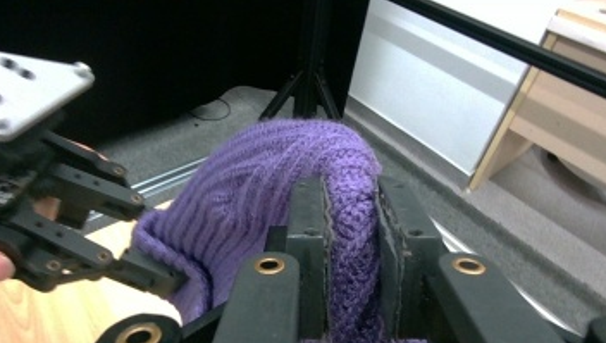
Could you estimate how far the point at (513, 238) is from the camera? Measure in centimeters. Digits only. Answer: 135.8
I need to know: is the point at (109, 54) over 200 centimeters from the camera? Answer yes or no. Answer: no
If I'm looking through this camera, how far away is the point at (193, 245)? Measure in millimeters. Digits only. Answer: 190
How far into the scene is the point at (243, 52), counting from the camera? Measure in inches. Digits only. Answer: 65.3
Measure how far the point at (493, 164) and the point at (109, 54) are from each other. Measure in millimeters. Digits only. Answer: 1505
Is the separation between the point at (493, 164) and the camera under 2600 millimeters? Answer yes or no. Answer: yes
